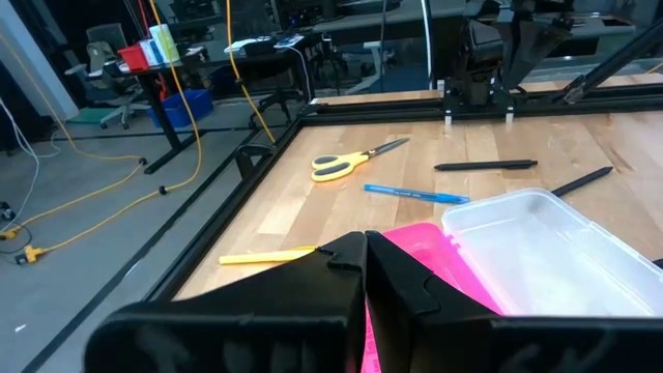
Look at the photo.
Operator: How far is the spot at pixel 32,220 from where the picture was taken? Use m.
Robot: 2.40 metres
Operator: I'd like the distance from the camera to the spot at pixel 391,336. Use m.
Robot: 0.08 metres
Operator: Give me the depth of the spot at pixel 268,24. Use m.
Robot: 3.35 metres
Operator: In three-dimensional space, how far apart are the spot at pixel 626,141 and the spot at pixel 268,24? Use m.
Robot: 3.45 metres
Operator: Please determine whether the spot at pixel 286,57 is closer to the camera than the spot at pixel 25,206. Return a boolean.
Robot: True
